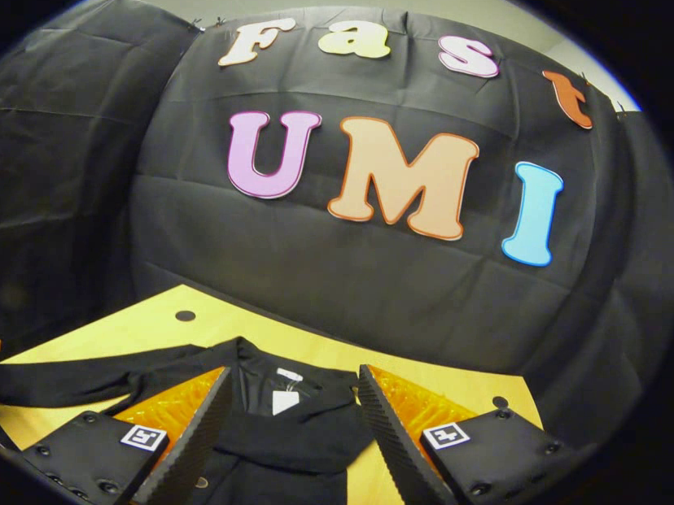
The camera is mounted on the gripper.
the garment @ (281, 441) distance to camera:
11.4 in
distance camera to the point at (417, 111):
23.2 in
